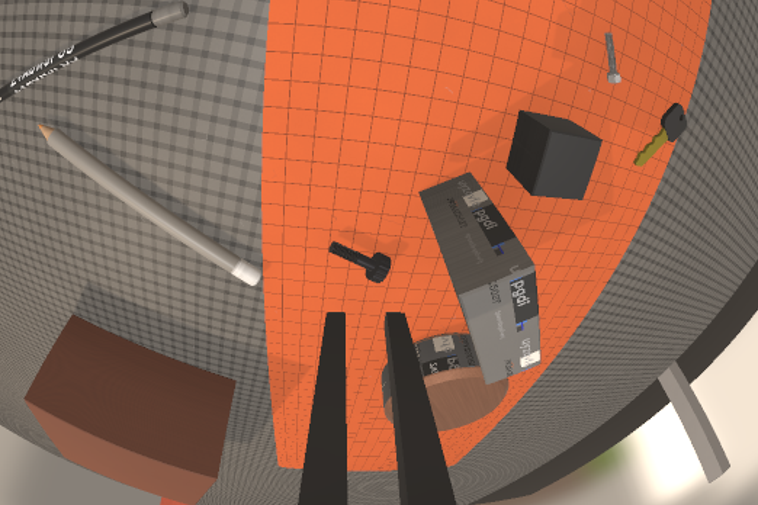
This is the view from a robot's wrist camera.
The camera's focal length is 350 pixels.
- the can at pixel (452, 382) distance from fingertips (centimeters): 10.6
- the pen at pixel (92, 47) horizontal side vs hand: left
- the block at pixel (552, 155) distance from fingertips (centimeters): 9.2
